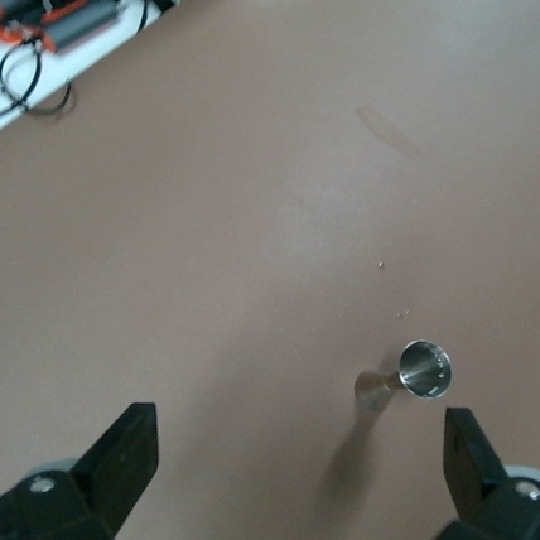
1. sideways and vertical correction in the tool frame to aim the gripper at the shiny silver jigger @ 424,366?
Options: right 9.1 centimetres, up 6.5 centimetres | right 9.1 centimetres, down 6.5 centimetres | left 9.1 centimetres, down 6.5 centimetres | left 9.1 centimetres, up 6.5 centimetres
right 9.1 centimetres, down 6.5 centimetres
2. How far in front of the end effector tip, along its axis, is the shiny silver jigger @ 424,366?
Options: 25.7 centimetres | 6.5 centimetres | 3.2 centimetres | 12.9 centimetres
25.7 centimetres
